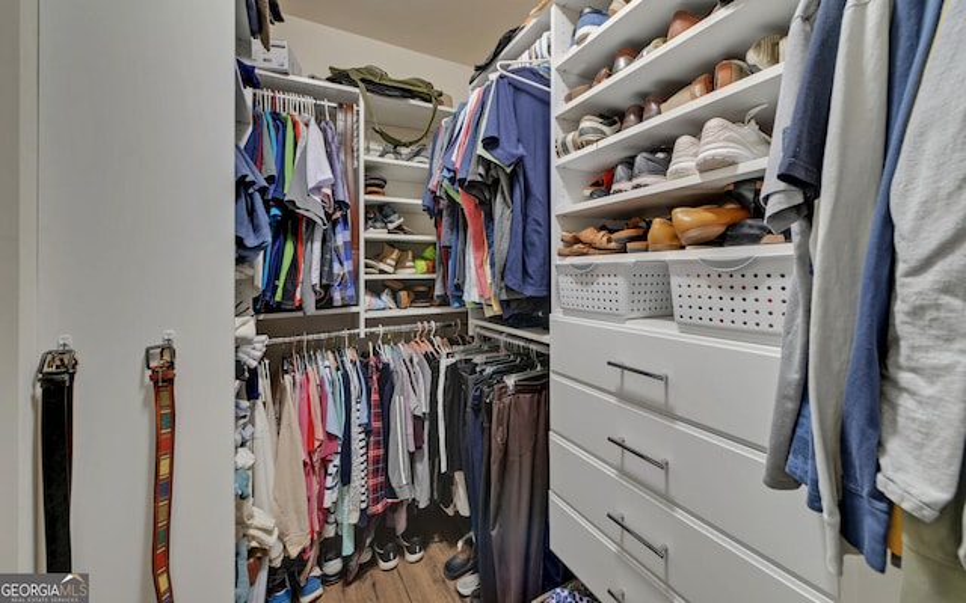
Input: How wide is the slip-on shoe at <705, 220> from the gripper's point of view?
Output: roughly 0.080 metres
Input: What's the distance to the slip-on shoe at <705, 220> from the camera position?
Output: roughly 0.970 metres
